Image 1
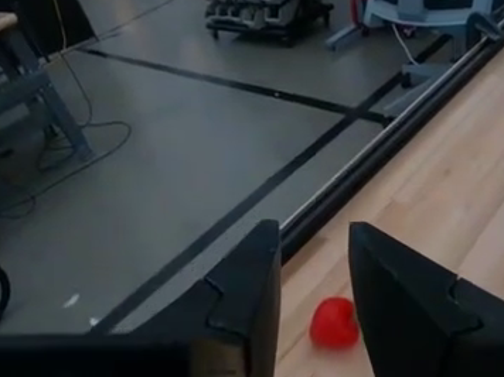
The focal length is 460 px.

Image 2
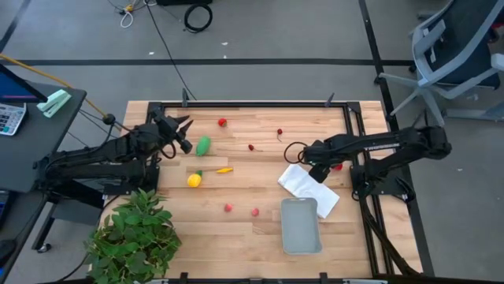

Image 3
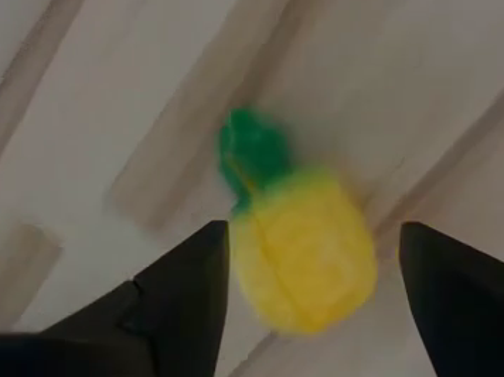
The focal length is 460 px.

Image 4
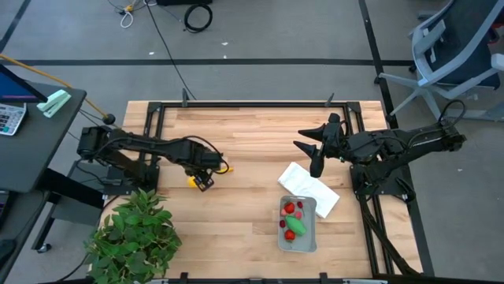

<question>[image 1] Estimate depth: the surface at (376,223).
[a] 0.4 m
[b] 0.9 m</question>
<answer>a</answer>
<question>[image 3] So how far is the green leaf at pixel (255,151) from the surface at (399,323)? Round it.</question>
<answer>0.1 m</answer>
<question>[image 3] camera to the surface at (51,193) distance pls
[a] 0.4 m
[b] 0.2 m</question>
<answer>b</answer>
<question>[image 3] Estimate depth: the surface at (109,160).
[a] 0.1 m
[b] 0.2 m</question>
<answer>b</answer>
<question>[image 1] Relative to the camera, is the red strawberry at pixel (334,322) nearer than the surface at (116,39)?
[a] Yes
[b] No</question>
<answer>a</answer>
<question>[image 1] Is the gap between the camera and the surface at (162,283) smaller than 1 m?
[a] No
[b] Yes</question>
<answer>a</answer>
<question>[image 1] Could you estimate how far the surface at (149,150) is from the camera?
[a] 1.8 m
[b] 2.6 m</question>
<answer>b</answer>
